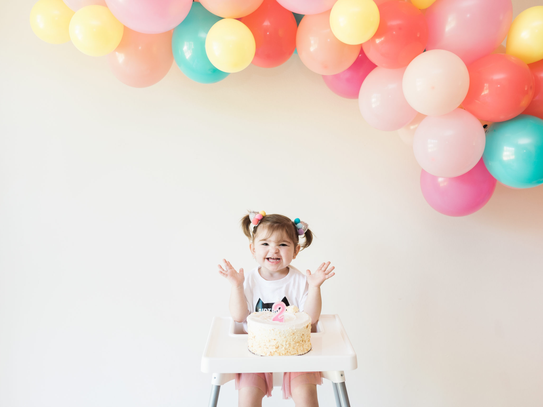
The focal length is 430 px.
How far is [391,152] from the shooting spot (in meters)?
2.03

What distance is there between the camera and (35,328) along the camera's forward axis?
1.96 m

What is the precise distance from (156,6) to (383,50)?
0.72 m

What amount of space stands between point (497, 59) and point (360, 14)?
19.1 inches

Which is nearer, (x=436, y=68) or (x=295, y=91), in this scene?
(x=436, y=68)

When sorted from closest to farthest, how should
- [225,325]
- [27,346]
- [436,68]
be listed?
[436,68], [225,325], [27,346]

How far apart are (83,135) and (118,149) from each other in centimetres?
16

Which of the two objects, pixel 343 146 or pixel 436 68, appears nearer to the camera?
pixel 436 68

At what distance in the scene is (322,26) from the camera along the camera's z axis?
146 centimetres

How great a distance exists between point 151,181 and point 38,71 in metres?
0.69

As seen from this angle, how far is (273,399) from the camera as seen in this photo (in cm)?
203

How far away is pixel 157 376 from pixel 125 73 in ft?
4.39

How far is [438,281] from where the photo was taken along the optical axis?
2.05 metres

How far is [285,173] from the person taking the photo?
78.8 inches

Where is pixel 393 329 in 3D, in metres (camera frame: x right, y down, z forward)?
(0.58, 0.60, 2.05)

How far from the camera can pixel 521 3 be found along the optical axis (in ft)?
6.60

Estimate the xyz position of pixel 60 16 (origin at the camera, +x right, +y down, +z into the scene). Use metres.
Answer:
(-0.73, -0.65, 1.50)

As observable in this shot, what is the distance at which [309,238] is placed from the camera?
181cm

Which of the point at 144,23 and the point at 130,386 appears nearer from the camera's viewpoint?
the point at 144,23

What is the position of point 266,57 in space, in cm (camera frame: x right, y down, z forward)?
(-2, -52, 155)

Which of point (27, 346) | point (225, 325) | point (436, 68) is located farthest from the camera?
point (27, 346)

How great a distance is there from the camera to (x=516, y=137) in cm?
142

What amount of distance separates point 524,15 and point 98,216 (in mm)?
1852
